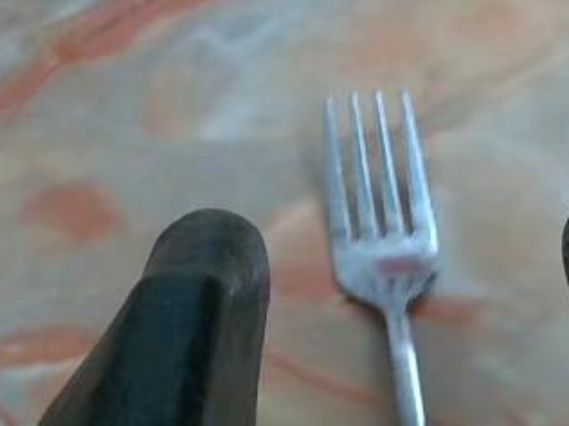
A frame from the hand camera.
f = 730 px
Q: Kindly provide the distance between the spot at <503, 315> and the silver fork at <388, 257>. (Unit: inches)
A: approx. 1.0 in
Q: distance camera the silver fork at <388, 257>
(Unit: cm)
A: approx. 14.8 cm
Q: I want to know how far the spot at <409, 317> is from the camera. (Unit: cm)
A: approx. 13.9 cm
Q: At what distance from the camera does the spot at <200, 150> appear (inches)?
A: approx. 7.2 in
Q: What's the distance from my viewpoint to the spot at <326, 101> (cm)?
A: approx. 18.6 cm
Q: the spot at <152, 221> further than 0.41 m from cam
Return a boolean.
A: false
